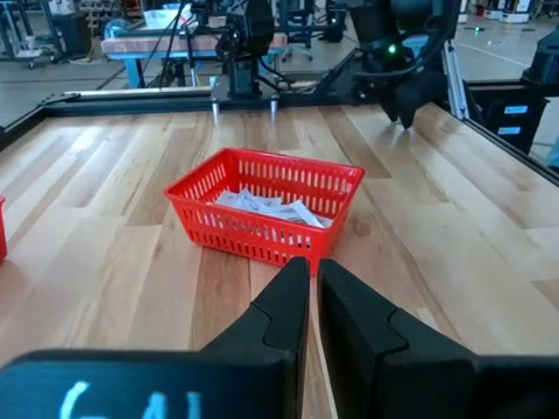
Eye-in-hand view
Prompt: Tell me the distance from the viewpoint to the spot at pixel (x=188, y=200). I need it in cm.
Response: About 31.5 cm.

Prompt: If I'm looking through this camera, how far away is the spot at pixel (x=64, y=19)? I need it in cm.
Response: About 340.1 cm.

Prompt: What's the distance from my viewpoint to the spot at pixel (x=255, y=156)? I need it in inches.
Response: About 15.5 in.

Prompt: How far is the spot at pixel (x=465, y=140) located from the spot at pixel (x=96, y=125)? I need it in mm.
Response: About 611 mm.

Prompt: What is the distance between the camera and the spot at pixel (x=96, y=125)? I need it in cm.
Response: About 66.5 cm.

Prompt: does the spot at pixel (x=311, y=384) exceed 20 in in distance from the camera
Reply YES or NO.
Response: NO.

